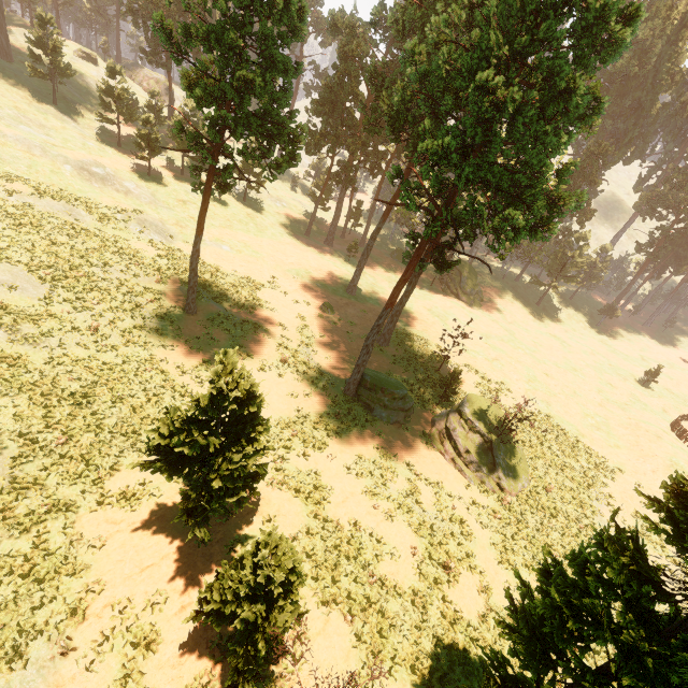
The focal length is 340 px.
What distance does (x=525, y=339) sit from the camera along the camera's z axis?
164 ft

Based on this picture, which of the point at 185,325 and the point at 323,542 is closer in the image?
the point at 323,542

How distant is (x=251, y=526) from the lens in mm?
15555

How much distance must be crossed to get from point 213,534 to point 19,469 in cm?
824

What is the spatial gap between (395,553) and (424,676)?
4.62 meters

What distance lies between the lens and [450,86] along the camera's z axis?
20172 mm

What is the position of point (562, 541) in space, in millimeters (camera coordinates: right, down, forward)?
(14050, 12669, 22094)

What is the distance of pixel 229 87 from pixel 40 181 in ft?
73.2

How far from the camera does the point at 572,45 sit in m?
16.2

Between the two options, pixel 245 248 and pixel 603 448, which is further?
pixel 245 248

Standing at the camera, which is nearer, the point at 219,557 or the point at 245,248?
the point at 219,557

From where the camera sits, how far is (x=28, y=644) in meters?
10.1

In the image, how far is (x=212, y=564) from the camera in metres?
13.7

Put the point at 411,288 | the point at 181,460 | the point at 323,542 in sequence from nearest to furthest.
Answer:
the point at 181,460 < the point at 323,542 < the point at 411,288

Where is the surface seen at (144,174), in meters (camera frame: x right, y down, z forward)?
(-23.01, -19.53, 39.69)

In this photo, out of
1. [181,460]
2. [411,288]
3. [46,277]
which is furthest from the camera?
[411,288]

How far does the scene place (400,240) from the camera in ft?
222

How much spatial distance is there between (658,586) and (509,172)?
1702 cm

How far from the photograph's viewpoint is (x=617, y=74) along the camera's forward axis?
5809 centimetres

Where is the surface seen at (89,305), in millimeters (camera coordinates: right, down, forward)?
(-16086, -2415, 21766)

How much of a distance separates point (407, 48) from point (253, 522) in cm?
2296

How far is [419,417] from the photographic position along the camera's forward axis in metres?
27.5

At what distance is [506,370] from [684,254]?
51.7 m
